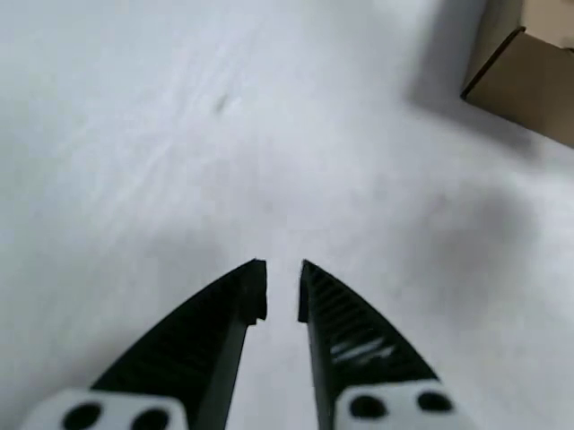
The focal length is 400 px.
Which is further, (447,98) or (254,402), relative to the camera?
(447,98)

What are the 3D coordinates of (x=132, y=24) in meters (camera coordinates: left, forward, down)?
(0.083, 0.218, -0.102)

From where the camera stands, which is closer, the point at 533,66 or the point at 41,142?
the point at 41,142

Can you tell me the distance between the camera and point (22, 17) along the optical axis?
0.685 ft

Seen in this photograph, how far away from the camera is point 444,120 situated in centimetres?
23.0

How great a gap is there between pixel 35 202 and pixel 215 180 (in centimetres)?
7.4

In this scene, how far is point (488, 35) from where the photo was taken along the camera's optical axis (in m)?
0.24

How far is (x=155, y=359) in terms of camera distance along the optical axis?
0.09 metres

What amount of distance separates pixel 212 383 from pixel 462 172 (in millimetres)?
179

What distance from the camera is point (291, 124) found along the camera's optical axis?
8.19 inches

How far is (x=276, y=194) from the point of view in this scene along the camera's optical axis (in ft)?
0.62

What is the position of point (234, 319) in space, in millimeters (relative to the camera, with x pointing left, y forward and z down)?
(14, 108, 28)

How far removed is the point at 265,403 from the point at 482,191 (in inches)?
5.92

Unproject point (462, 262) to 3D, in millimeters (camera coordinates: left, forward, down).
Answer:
(-82, 191, 23)

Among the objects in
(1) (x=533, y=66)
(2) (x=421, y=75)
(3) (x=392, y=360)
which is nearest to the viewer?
(3) (x=392, y=360)

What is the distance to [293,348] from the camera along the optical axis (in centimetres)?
16.1

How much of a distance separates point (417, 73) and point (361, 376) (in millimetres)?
206

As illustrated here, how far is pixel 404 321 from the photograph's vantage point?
0.17 m

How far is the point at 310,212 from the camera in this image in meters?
0.19

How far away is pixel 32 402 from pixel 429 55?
0.27 m

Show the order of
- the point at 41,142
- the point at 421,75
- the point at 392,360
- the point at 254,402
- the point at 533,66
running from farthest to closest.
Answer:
the point at 421,75
the point at 533,66
the point at 41,142
the point at 254,402
the point at 392,360

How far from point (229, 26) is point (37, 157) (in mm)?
124

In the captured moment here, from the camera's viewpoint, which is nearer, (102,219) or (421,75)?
(102,219)
